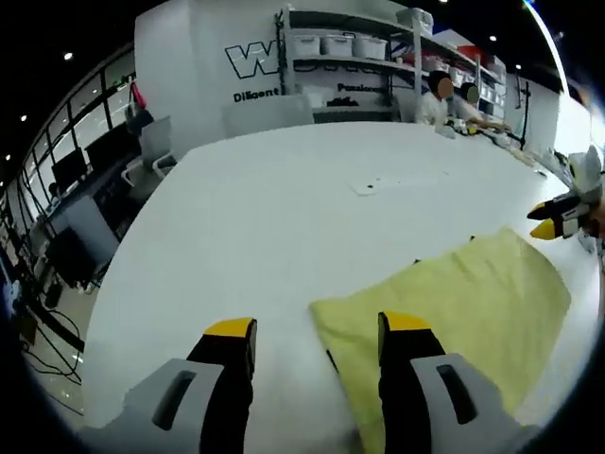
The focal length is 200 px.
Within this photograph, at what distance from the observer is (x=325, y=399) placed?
0.11 meters

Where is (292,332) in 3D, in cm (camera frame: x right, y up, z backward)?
(-1.2, -9.0, -15.5)

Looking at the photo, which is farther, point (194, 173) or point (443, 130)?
point (443, 130)

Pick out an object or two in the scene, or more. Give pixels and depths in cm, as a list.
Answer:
- yellow garment [455, 323]: 13.3 cm
- white table [284, 217]: 28.1 cm

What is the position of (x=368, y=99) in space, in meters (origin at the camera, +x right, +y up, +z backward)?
(0.849, 1.766, -2.284)

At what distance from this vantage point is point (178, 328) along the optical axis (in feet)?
0.50

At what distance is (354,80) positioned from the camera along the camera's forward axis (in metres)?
2.08

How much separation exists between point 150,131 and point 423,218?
2.14 metres

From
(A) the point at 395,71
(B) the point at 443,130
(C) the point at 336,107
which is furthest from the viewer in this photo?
(A) the point at 395,71

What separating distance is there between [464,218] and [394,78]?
9.691 ft

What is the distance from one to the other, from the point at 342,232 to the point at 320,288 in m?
0.09

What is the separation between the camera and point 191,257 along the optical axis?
229 millimetres

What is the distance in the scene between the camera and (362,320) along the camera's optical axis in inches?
6.11

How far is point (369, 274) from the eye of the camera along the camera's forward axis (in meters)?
0.20

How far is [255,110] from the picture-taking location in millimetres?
833

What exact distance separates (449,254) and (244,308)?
238mm

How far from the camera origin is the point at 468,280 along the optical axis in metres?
0.17

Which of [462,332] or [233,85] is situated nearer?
[462,332]
